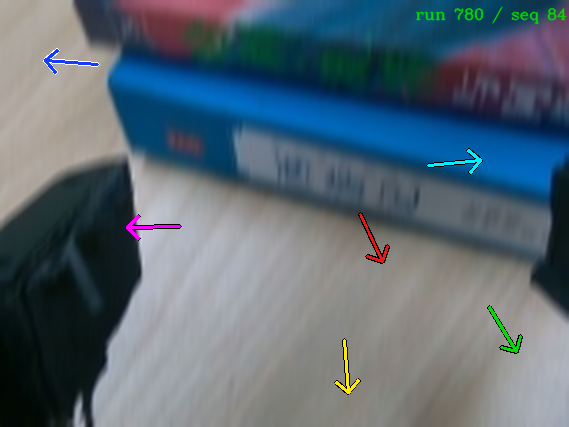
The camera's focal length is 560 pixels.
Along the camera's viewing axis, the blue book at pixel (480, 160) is 12.0 cm out.
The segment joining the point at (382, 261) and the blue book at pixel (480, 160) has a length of 3.9 cm.
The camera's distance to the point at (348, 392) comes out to 13.1 cm.
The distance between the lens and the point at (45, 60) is 19.3 cm.
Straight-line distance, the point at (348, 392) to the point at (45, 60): 14.9 cm.
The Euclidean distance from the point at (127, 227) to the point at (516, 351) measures 9.3 cm.
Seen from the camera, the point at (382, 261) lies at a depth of 14.5 cm.
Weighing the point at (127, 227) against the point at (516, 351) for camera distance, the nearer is the point at (127, 227).
